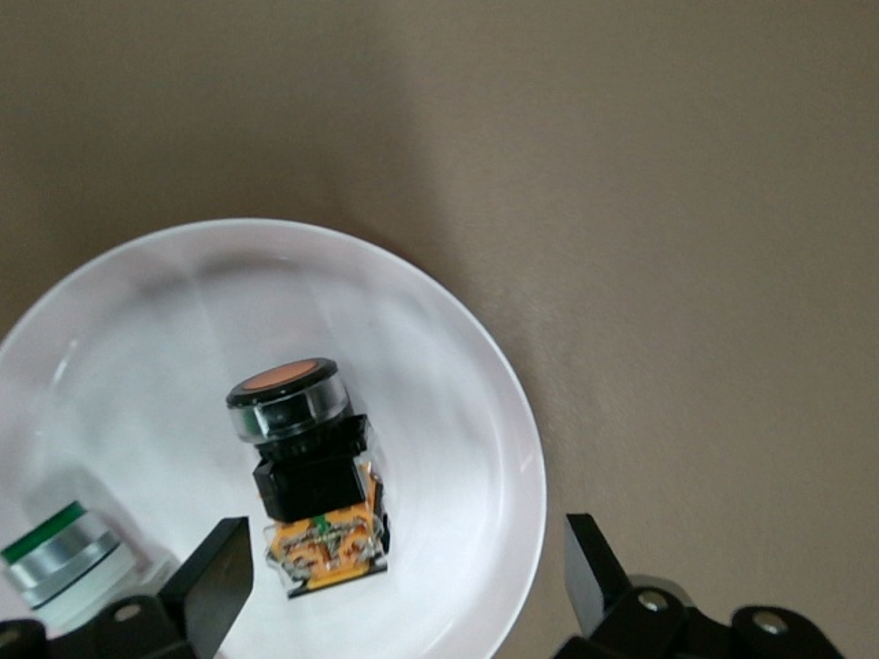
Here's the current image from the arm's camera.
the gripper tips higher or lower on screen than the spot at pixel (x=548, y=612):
higher
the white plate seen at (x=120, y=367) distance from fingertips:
10.8 centimeters
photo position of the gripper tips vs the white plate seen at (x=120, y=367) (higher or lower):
lower
